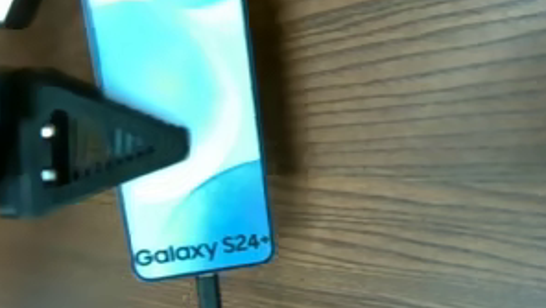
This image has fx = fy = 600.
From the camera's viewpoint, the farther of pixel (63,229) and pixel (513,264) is pixel (63,229).
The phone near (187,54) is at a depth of 29.4 centimeters.
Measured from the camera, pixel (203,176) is 30.3 centimeters away.
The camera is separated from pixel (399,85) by 31.3 centimeters.
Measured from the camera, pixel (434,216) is 31.7 centimeters away.
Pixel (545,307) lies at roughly 29.6 centimeters from the camera.
